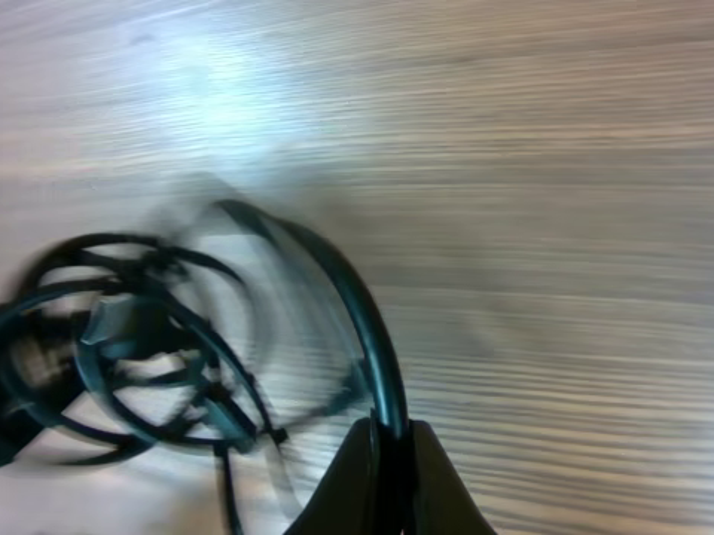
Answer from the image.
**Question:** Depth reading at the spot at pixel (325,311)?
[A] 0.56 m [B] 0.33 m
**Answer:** [B] 0.33 m

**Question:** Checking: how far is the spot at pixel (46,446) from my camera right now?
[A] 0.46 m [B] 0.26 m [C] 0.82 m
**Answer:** [A] 0.46 m

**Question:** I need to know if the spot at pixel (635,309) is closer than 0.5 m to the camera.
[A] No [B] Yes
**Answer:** [B] Yes

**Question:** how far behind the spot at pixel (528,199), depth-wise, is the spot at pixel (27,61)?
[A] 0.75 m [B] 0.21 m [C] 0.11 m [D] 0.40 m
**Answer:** [C] 0.11 m

